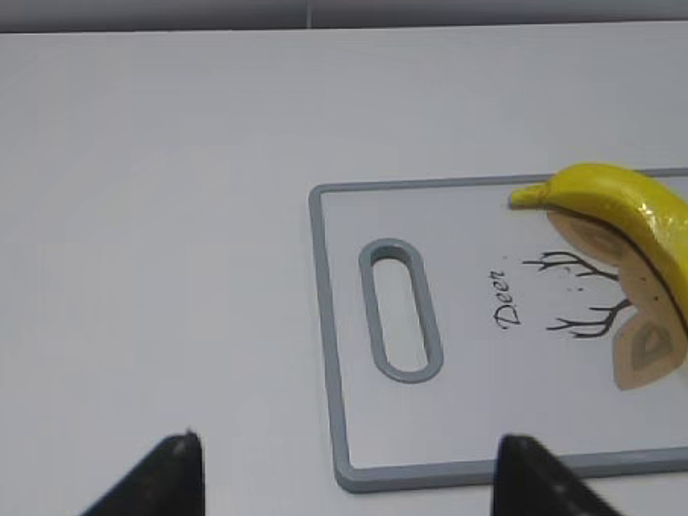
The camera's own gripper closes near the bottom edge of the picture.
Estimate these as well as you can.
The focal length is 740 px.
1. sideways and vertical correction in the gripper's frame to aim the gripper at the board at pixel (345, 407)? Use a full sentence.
The sideways and vertical offset from the gripper's axis to the board at pixel (345, 407) is 3 mm right and 123 mm down.
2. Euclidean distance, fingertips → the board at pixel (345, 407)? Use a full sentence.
Right now, the board at pixel (345, 407) is 279 mm from the gripper tips.
